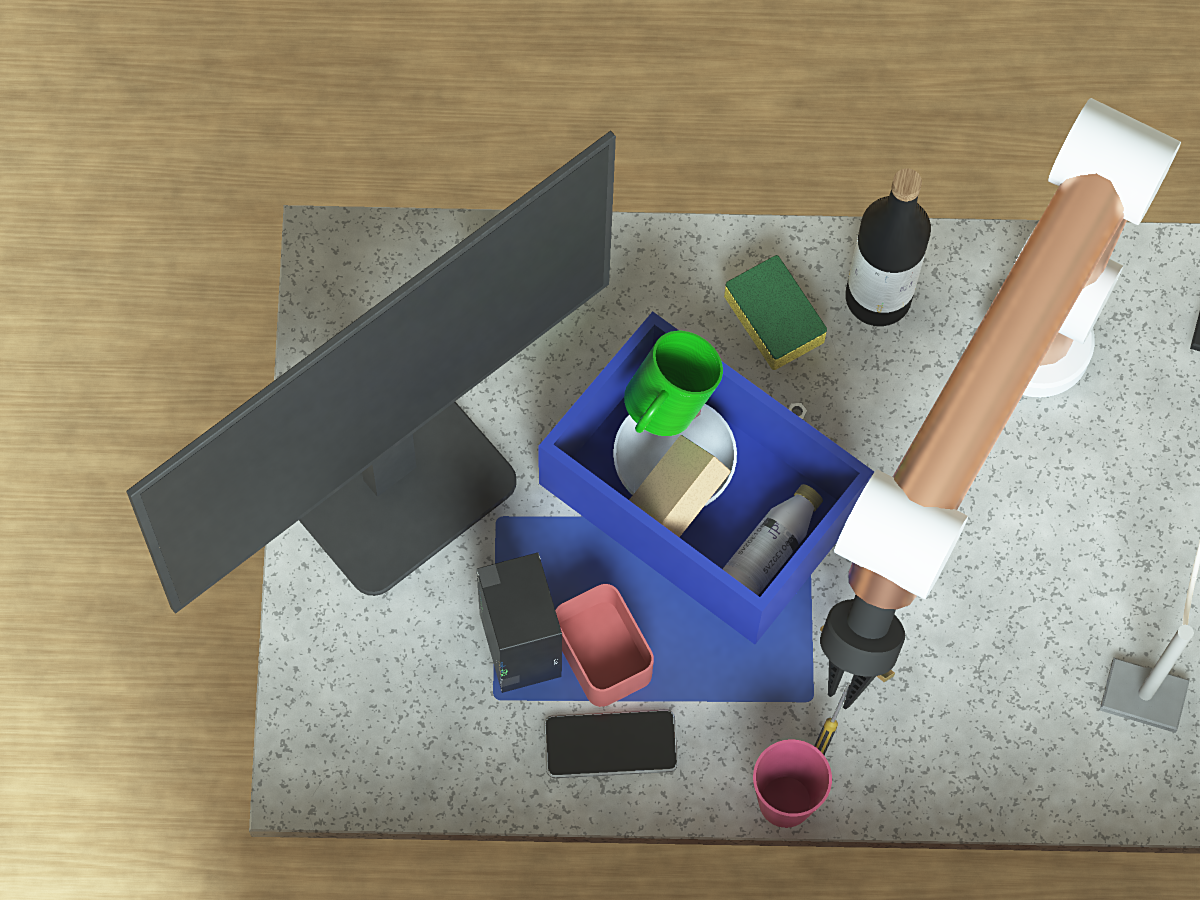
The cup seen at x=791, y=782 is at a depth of 3.30 m.
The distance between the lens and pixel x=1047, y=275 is 3.09 m.
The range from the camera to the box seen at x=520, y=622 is 3.20 m.
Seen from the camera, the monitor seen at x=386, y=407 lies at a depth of 3.16 m.
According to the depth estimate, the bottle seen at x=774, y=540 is 3.35 m from the camera.
